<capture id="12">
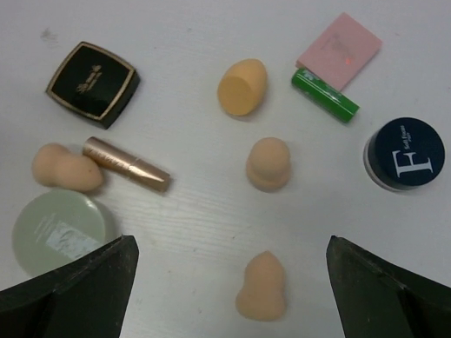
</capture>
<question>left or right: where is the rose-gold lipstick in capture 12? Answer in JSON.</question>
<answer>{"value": "left"}</answer>
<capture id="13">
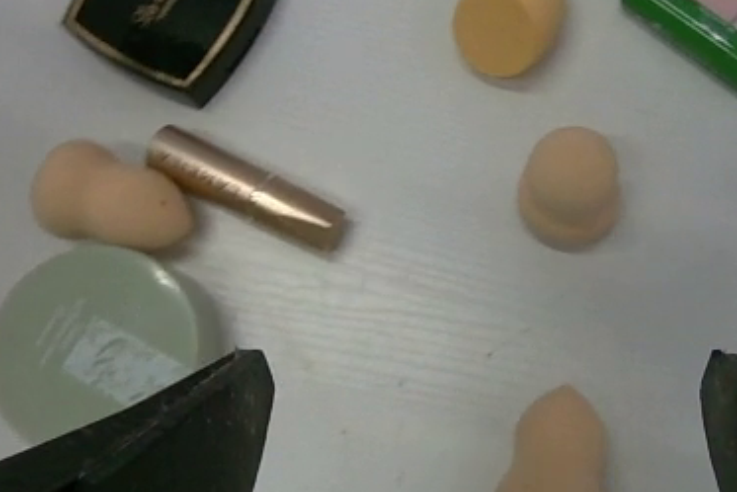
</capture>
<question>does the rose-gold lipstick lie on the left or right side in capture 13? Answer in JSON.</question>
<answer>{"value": "left"}</answer>
